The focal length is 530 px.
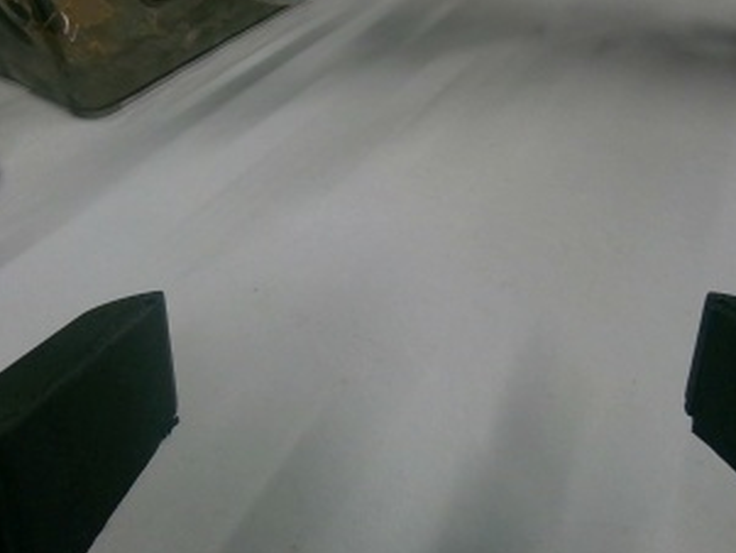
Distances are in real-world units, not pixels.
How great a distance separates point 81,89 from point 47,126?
0.065 ft

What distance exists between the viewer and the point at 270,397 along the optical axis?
137 millimetres

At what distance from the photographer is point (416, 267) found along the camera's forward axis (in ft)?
0.556

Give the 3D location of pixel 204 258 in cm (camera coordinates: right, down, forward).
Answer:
(-5.0, -0.6, 16.5)

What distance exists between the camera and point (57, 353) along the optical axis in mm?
70

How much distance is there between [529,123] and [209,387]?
0.173 meters

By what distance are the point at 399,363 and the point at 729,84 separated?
0.249m

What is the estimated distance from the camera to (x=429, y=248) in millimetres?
175

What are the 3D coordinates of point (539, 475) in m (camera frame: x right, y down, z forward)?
(0.042, 0.049, 0.129)

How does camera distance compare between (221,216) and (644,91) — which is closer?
(221,216)

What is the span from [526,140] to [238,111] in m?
0.119

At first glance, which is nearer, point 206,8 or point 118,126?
point 118,126

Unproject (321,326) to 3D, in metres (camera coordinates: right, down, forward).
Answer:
(-0.013, 0.014, 0.152)

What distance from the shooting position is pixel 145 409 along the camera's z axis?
82 mm

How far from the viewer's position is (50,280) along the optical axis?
0.155 metres

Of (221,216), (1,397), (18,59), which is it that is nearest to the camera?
(1,397)

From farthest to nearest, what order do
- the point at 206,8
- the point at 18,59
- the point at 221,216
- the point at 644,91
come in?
the point at 644,91 > the point at 206,8 > the point at 18,59 > the point at 221,216

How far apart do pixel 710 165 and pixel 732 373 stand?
18.7 centimetres

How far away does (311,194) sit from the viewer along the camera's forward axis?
0.187 metres

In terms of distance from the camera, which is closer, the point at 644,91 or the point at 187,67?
the point at 187,67

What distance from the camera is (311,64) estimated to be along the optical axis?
9.52 inches

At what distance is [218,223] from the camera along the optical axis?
0.574ft

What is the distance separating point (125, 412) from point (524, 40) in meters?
0.277
